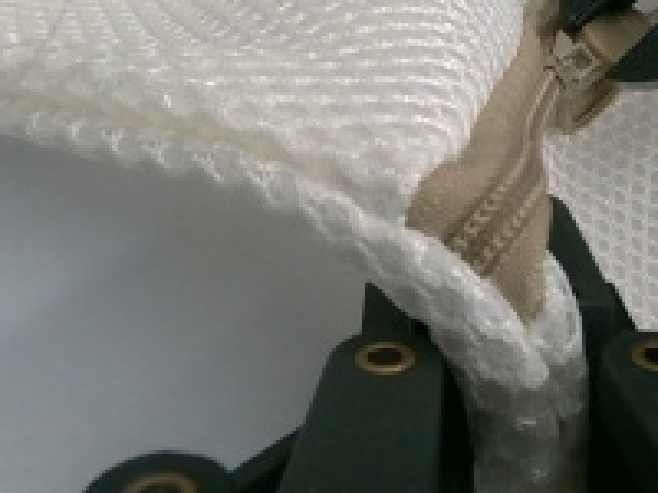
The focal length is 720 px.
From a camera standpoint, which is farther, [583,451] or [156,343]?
[156,343]

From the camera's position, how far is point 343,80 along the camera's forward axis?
0.271 ft

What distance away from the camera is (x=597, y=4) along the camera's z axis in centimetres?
12.2

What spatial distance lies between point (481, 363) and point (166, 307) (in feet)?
0.190

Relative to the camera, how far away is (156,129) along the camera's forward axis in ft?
0.262

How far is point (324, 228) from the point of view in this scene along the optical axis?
7.4 cm

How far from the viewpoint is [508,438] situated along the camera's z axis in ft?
0.243

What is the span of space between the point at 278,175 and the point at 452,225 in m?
0.019

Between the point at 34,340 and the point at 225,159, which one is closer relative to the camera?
the point at 225,159

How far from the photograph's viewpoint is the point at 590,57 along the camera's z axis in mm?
125

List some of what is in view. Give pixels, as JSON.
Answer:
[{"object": "mesh", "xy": [205, 24]}]

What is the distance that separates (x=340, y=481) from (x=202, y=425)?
0.054 m

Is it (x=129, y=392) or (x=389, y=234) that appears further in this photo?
(x=129, y=392)

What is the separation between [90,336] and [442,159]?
0.192ft

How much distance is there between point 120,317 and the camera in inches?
4.30

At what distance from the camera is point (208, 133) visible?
7.8cm

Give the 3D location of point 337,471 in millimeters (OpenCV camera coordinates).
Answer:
(1, 17, 56)

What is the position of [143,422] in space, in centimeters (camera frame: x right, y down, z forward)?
(-2.5, 2.4, 10.3)
